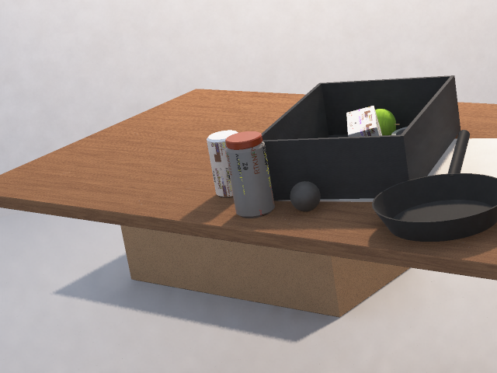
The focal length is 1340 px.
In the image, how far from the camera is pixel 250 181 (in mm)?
2476

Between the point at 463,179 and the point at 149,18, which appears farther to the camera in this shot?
the point at 149,18

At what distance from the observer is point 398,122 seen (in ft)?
9.352

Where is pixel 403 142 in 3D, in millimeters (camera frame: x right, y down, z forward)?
(282, -80, 2435)

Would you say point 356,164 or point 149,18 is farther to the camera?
point 149,18

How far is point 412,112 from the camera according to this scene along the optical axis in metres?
2.831

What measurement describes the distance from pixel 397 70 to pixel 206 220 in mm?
2867

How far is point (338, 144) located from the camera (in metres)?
2.484

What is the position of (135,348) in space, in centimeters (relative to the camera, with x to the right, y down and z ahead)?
(-31.9, 45.8, 377.6)

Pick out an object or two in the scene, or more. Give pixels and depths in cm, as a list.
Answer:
- pan [440, 203]: 240.4 cm
- jar [249, 174]: 247.2 cm

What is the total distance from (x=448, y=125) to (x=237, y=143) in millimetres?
505

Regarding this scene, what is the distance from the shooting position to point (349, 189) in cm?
250.8

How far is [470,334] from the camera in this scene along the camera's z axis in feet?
11.560

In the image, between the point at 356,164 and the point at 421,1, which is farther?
the point at 421,1

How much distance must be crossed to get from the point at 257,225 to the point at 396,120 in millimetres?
535

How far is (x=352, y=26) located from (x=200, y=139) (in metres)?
2.237

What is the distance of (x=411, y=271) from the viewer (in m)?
3.985

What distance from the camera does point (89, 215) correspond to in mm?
2723
